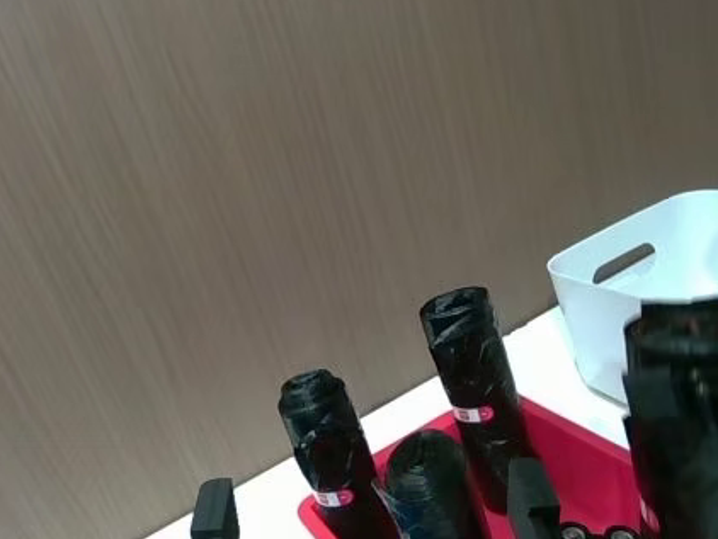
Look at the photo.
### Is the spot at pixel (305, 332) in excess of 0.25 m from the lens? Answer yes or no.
Yes

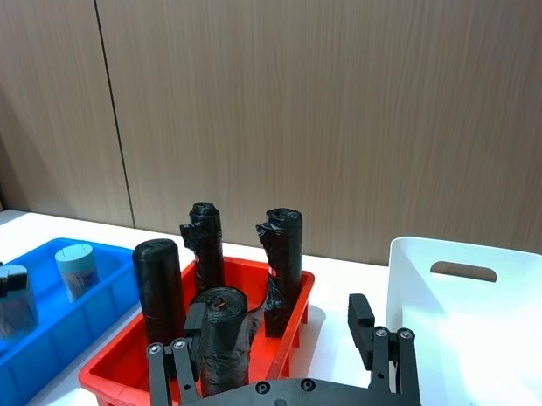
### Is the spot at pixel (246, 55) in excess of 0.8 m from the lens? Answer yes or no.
No

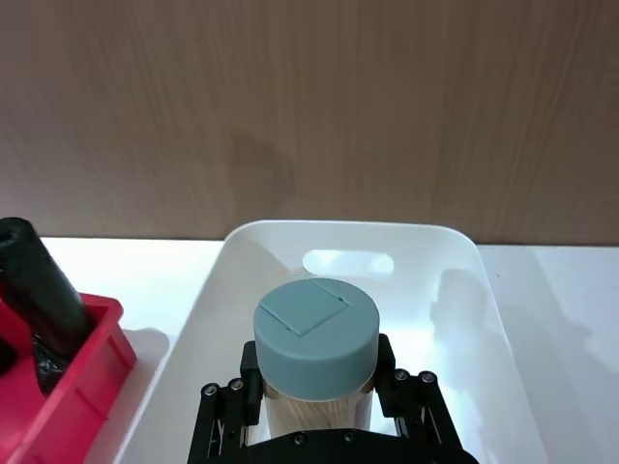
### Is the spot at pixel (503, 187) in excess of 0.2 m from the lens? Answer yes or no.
Yes

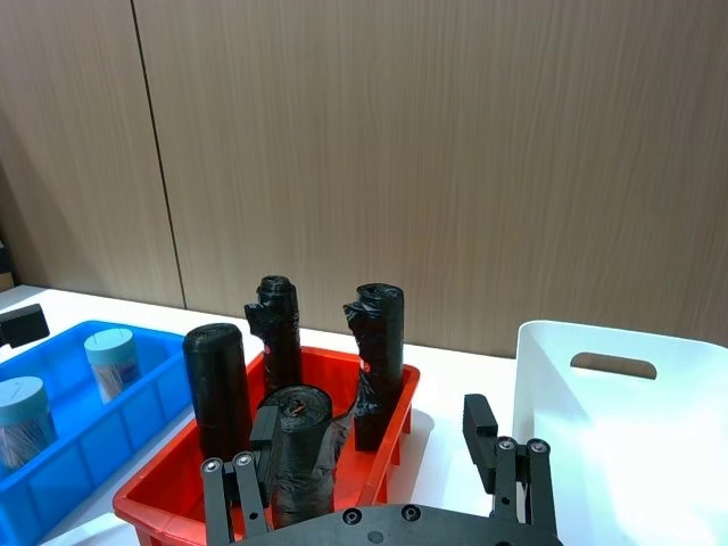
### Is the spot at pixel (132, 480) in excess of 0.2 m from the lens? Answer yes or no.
Yes

